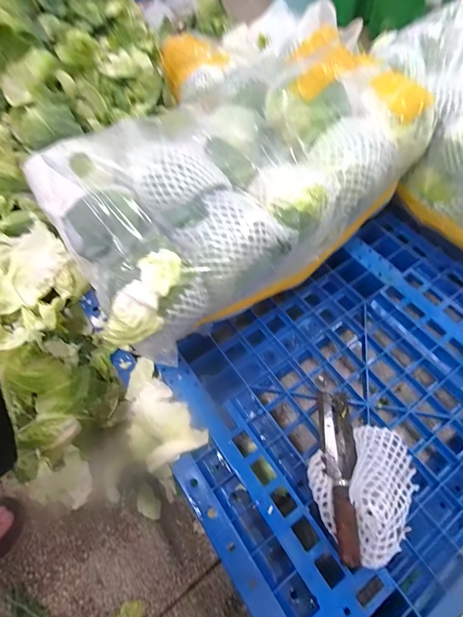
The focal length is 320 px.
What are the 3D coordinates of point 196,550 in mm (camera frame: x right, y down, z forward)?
(-65, 449, 589)

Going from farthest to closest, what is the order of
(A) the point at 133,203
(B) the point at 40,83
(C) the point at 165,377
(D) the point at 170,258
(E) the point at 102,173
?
(B) the point at 40,83 > (C) the point at 165,377 > (E) the point at 102,173 > (A) the point at 133,203 > (D) the point at 170,258

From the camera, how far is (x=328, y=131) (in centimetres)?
53.8

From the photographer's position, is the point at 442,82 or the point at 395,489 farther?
the point at 442,82

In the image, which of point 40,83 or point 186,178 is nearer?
point 186,178

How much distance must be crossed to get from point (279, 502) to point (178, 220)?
570mm

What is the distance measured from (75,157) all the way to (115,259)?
0.222m

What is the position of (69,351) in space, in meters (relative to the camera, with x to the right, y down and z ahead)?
(-0.367, 0.098, 0.719)

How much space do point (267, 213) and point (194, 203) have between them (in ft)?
0.379

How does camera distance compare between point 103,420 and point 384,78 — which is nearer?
point 384,78

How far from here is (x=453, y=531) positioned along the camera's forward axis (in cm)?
48.5

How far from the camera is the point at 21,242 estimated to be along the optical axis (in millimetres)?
723

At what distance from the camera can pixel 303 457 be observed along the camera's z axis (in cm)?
54.6

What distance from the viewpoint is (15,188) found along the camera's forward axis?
0.903 meters

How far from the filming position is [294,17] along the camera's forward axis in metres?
1.257

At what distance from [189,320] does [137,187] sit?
23.3cm

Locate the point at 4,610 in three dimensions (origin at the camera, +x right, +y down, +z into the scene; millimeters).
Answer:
(-395, 527, 556)

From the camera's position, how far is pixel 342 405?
58.6cm

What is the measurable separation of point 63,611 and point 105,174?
760mm

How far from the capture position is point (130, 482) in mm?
651

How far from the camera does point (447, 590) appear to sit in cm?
44.1

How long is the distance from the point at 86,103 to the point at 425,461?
1472 mm

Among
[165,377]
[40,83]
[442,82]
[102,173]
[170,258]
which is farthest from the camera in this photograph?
[40,83]
